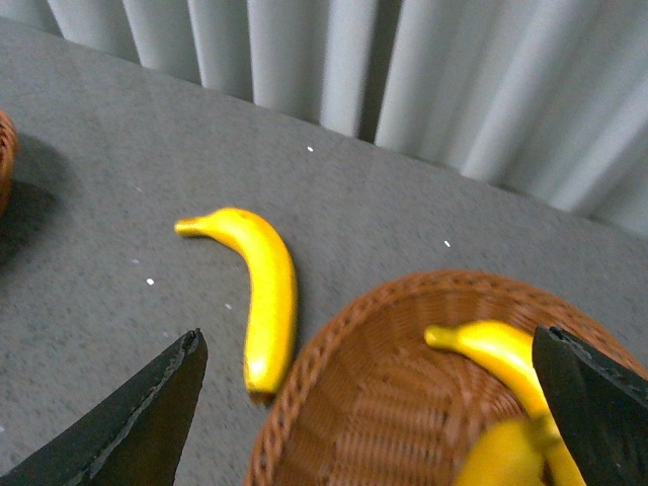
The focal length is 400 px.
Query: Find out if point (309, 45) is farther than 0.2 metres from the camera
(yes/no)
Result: Yes.
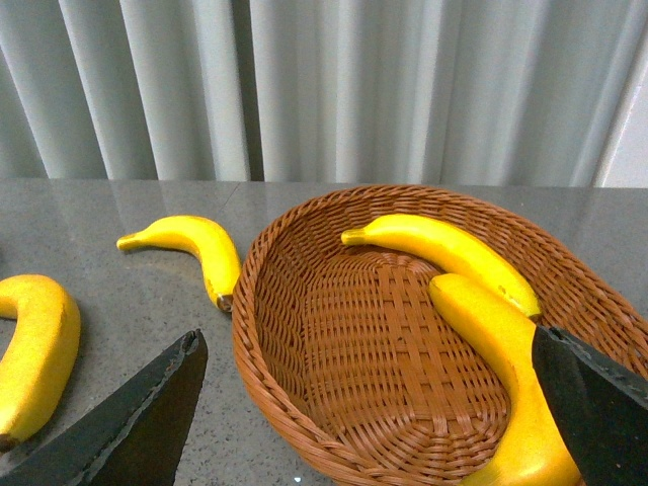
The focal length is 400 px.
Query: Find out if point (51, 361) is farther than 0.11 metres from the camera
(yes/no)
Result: Yes.
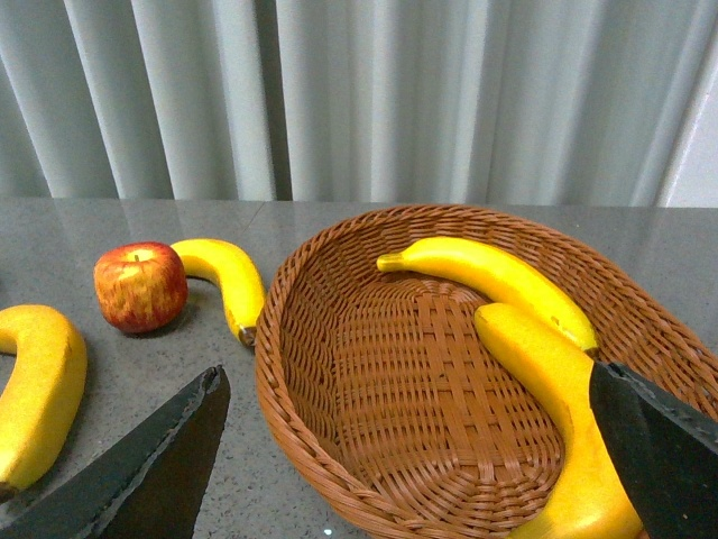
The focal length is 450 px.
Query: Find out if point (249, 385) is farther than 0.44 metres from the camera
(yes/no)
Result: No.
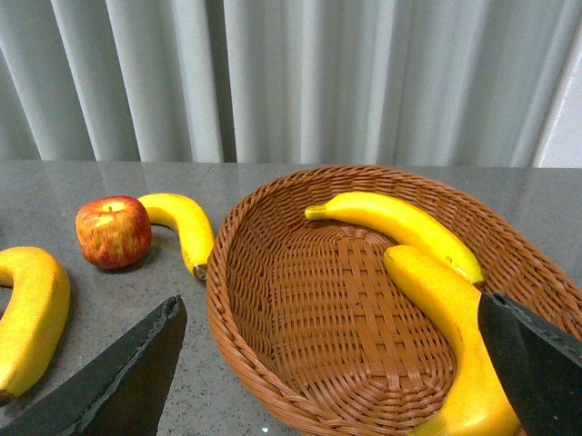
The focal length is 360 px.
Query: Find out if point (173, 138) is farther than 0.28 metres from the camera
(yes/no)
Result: Yes.
